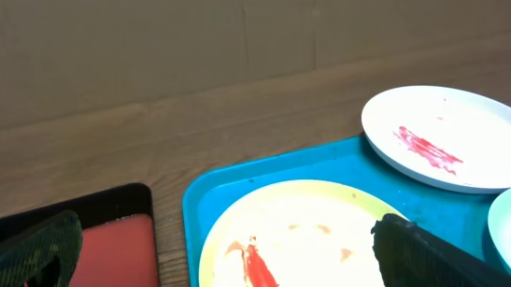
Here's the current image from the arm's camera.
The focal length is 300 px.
> How far would the fingers have to move in a straight line to touch the white plate at [452, 136]?
389 mm.
> Measure how far the tray at [210, 195] is from the gripper's fingertips.
261 mm.
> Which way to the yellow-green plate at [303, 232] from the tool tip, left or right?
Right.
> How far does the TCP still need to travel forward to reach the level of the yellow-green plate at [303, 232]?
142 mm.
